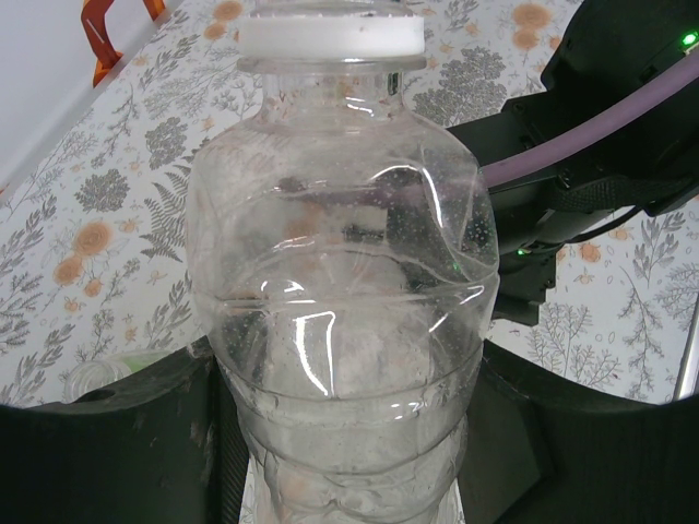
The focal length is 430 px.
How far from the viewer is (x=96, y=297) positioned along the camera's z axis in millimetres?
438

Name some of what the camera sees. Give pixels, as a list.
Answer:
- clear bottle (350, 272)

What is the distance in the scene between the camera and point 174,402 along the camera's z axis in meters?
0.078

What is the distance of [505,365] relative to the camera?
9.1 centimetres

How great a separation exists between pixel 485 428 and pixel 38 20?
637 millimetres

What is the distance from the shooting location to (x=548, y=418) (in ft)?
0.197

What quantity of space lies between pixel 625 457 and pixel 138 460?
66mm

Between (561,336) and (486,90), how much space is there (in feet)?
0.964

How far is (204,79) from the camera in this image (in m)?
0.539

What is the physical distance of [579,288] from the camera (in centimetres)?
40.3

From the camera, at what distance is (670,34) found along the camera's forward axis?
0.144 metres

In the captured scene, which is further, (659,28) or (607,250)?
(607,250)

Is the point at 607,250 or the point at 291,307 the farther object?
the point at 607,250

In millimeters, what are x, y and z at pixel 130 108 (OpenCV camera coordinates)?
(-269, -193, 530)

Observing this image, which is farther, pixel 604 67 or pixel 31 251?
pixel 31 251

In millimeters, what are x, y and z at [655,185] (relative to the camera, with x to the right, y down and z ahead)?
(120, -30, 163)

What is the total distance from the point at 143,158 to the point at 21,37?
18.7 centimetres

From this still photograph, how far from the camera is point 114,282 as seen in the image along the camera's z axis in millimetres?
443
